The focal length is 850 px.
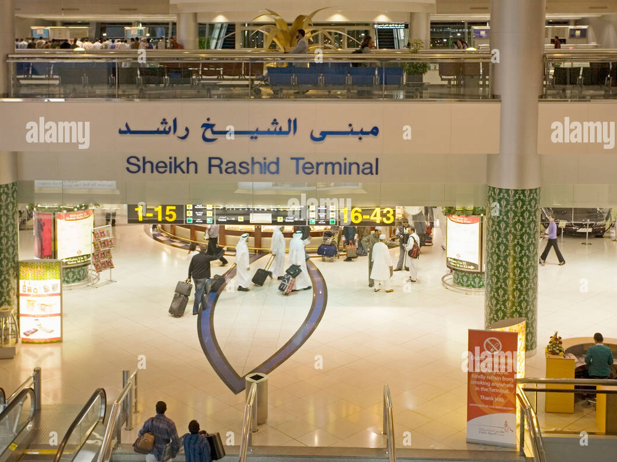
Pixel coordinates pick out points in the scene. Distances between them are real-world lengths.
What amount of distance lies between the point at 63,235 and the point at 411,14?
11664 mm

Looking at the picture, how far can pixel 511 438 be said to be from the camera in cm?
919

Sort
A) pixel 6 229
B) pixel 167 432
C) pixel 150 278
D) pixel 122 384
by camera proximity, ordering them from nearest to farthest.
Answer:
pixel 167 432 → pixel 122 384 → pixel 6 229 → pixel 150 278

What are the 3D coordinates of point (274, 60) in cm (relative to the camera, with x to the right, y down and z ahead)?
(-52, -259, 1290)

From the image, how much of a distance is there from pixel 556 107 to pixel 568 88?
379 mm

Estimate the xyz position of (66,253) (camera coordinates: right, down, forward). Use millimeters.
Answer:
(-4530, 420, 15955)

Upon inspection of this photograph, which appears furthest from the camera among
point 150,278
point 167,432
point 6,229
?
point 150,278

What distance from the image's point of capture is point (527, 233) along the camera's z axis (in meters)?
12.6

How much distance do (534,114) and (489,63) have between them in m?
1.01

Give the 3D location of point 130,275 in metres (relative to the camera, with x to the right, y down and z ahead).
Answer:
(-3.69, 0.92, 17.64)

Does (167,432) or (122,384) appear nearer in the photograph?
(167,432)

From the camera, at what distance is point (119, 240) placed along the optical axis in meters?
21.8

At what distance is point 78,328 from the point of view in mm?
13796

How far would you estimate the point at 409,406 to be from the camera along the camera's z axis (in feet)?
34.6

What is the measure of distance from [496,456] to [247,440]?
2570mm

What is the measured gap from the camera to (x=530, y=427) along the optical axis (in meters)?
8.09

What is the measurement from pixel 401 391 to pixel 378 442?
5.48 feet

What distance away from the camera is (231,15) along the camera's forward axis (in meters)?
21.5

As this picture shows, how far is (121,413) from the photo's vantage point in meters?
9.33

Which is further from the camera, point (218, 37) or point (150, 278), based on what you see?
point (218, 37)

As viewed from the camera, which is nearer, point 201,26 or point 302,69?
point 302,69

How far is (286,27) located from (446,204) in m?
4.13

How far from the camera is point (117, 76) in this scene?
13.0 meters
